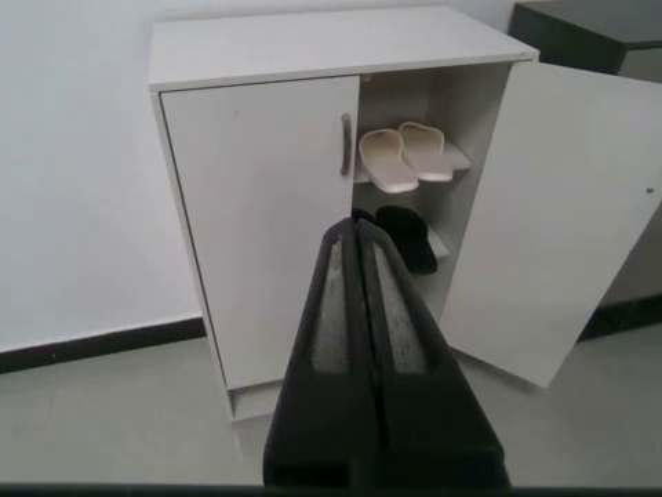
The distance between the lens and the point at <131, 93> is 737 mm.
Measured from the camera, the point at <622, 274> is 1035 mm away.
The depth of the point at <611, 303> is 1118 mm.
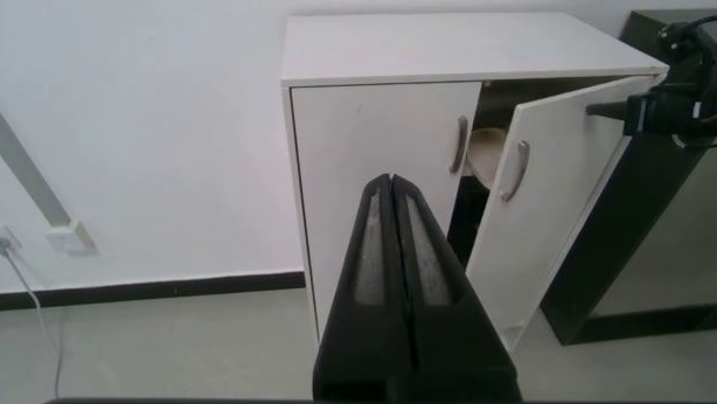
The distance between the lens and the point at <214, 189> is 865 mm.
Measured from the camera, the point at <84, 168> is 793 mm away.
The depth of the point at <181, 34> is 643 mm.
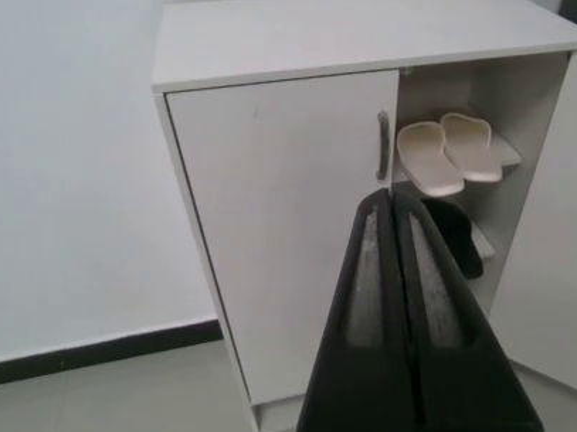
The distance between the lens and the point at <560, 428> is 896 mm.
Measured from the camera, the point at <407, 33> is 513 mm away.
The depth of the point at <244, 340> is 706 mm.
